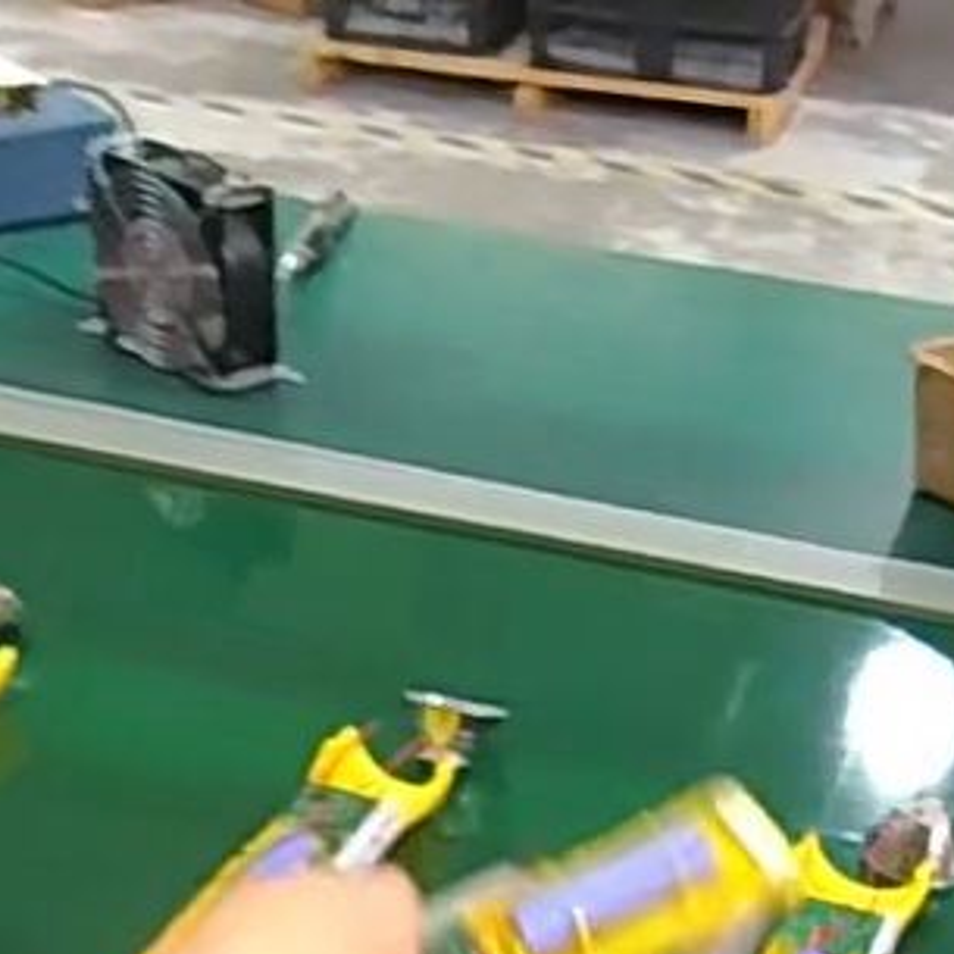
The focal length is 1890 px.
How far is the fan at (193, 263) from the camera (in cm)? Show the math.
Endpoints: (193, 151), (193, 384)
True size ≈ 13.6 cm
Apparent size = 384 - 151 = 233 px
Depth = focal length · true size / apparent size = 1890 · 13.6 / 233 = 110.3 cm
